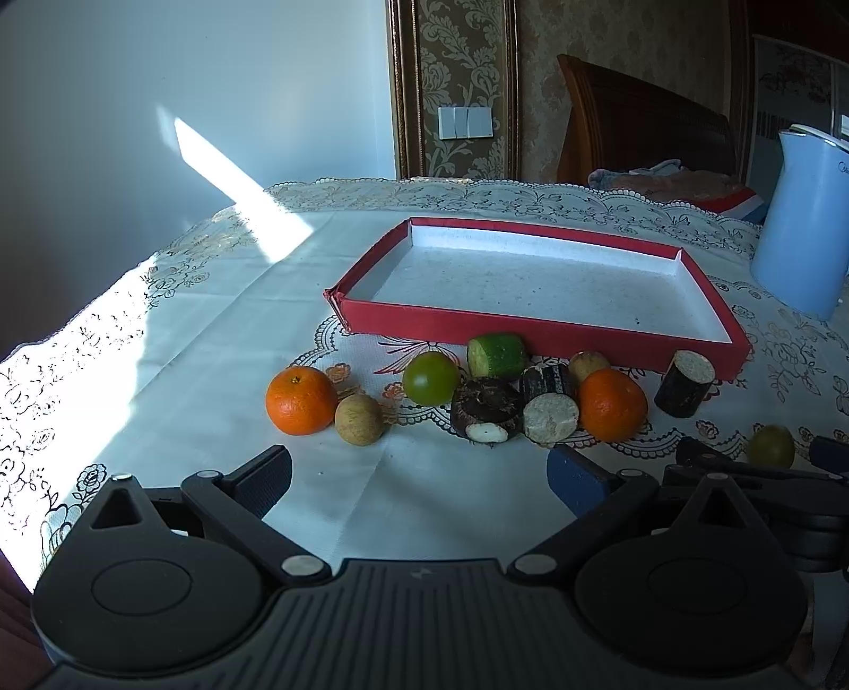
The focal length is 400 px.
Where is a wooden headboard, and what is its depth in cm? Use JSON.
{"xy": [626, 123], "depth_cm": 114.6}
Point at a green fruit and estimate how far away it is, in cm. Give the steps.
Location: (431, 377)
Opposite edges: (418, 403), (443, 353)
Size in the image = √((443 - 418)² + (403 - 353)²) = 56 px
Physical size ≈ 3.3 cm
Distance from the camera = focal length × physical size / size in the image = 400 × 3.3 / 56 = 23.6 cm
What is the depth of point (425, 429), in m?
0.229
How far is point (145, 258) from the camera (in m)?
0.782
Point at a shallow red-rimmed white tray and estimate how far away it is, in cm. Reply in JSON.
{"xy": [632, 300], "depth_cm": 33.1}
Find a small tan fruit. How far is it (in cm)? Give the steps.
Location: (358, 413)
Opposite edges: (355, 394), (362, 445)
Size in the image = √((362 - 355)² + (445 - 394)²) = 51 px
Physical size ≈ 2.8 cm
Distance from the camera = focal length × physical size / size in the image = 400 × 2.8 / 51 = 22.0 cm
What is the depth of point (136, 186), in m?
0.685
